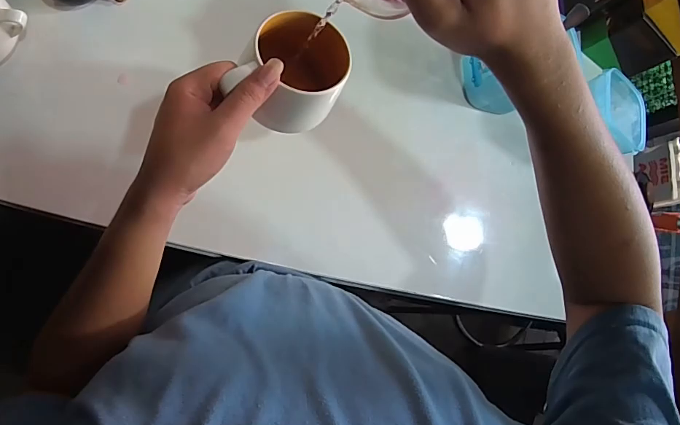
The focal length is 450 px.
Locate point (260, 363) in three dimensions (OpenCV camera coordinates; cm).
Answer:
(-4.5, 9.2, 25.7)

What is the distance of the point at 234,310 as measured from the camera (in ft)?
1.060

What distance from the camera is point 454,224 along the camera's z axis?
1.832ft

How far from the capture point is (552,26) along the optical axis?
20.8 cm

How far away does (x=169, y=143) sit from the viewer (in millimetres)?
291

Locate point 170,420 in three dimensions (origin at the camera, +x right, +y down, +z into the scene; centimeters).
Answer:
(-8.0, 10.6, 19.6)

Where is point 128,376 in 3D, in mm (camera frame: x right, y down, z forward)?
(-119, 98, 228)

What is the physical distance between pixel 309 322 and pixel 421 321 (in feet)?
4.798

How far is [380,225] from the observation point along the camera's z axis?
526 millimetres

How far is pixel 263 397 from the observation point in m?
0.227

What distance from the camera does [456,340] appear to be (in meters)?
1.612

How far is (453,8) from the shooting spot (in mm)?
192

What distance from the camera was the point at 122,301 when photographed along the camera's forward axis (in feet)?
1.024
